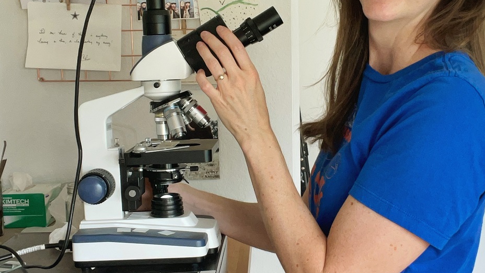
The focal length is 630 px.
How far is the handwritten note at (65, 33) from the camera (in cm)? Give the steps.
Edge pixels: (28, 36), (121, 36)
Actual size ≈ 23.2 cm
Apparent size = 121 - 28 = 93 px
Depth = focal length · actual size / apparent size = 630 · 23.2 / 93 = 157.2 cm
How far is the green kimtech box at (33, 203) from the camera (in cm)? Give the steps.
Edge pixels: (2, 193), (59, 193)
Actual size ≈ 13.3 cm
Apparent size = 59 - 2 = 57 px
Depth = focal length · actual size / apparent size = 630 · 13.3 / 57 = 147.0 cm
